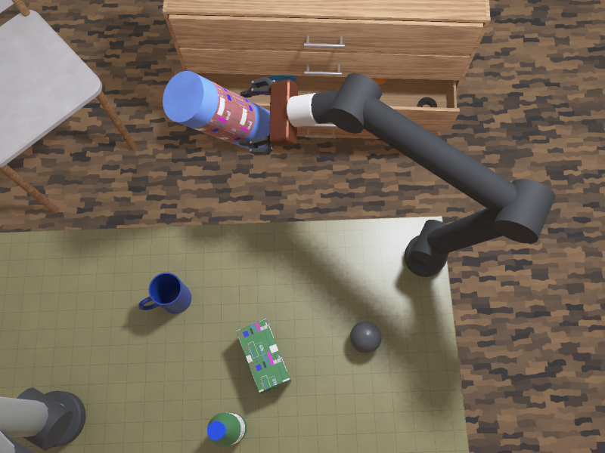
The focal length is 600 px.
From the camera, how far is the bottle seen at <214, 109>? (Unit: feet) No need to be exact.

around 3 ft

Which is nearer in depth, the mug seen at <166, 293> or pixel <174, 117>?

pixel <174, 117>

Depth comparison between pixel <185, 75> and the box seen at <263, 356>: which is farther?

the box seen at <263, 356>

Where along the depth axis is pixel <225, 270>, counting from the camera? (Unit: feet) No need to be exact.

around 4 ft

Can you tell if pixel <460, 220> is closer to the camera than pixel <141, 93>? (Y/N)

Y

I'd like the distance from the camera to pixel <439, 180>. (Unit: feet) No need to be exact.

around 8 ft

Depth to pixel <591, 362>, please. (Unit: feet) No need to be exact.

around 7 ft

